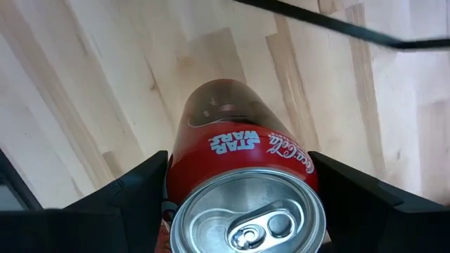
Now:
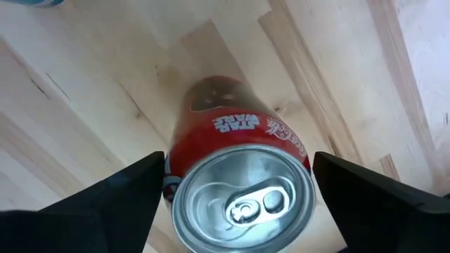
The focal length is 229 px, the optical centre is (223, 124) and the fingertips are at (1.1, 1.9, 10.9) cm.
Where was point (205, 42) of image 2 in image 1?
[221, 44]
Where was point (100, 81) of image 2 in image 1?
[132, 54]
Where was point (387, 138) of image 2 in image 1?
[348, 157]
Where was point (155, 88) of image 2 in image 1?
[173, 69]
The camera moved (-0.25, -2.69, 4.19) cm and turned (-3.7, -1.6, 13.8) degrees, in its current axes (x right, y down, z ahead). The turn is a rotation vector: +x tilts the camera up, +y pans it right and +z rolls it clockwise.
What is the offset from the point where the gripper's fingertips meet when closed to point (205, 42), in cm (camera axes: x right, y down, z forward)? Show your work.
Match in image 1: (221, 44)
Lens distortion: small
Corrected for the turn = (221, 44) rotated by (3.7, 1.6, -13.8) degrees = (206, 29)
Disparity in y = 29 - 42 = -13 px
Pixels from centre = 29 - 124 = -95 px
Depth = (focal length * move down - pixels from centre * move ahead) / disparity = (229 * (-2.69) - (-95) * 4.19) / (-13) = (-616.01 - (-398.05)) / (-13) = -217.96 / (-13) = 16.8 cm
Right of the camera = (x - centre x) * depth / focal length = (205 - 223) * 16.8 / 229 = -1.3 cm
Down from the camera = (y - centre y) * depth / focal length = (42 - 124) * 16.8 / 229 = -6.0 cm
From the fingertips = (right, down, depth) - fingertips = (-1.3, -6.0, 16.8) - (1.1, 1.9, 10.9) = (-2.4, -7.9, 5.9) cm
Is that point where the fingertips would close? no
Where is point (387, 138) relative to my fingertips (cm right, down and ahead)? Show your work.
Match in image 1: (348, 157)
Lens distortion: small
Corrected for the turn = (348, 157) rotated by (3.7, 1.6, -13.8) degrees = (359, 111)
Disparity in x = 359 - 387 = -28 px
Pixels from centre = 359 - 223 = 136 px
Depth = (focal length * move right - pixels from centre * move ahead) / disparity = (229 * (-0.25) - 136 * 4.19) / (-28) = (-57.25 - 569.84) / (-28) = -627.09 / (-28) = 22.4 cm
Right of the camera ≈ 16.3 cm
Down from the camera ≈ 1.4 cm
From the fingertips = (right, down, depth) - fingertips = (16.3, 1.4, 22.4) - (1.1, 1.9, 10.9) = (15.2, -0.5, 11.5) cm
Is that point where the fingertips would close? no
